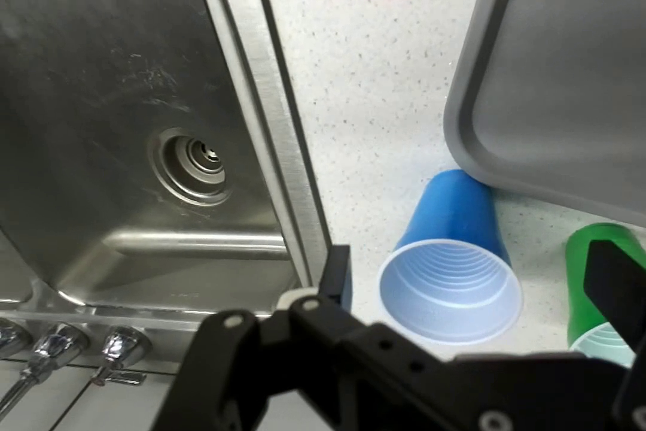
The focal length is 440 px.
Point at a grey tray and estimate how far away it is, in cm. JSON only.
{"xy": [605, 114], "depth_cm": 30.7}
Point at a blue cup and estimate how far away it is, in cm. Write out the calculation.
Pixel: (450, 288)
Opposite edges: (421, 197), (466, 343)
Size in the image = sqrt((466 - 421)**2 + (343 - 197)**2) = 153 px
True size ~ 11.0 cm
Distance from the camera = focal length * true size / size in the image = 440 * 11.0 / 153 = 31.6 cm
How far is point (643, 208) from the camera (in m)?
0.335
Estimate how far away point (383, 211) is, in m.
0.394
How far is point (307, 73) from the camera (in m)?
0.332
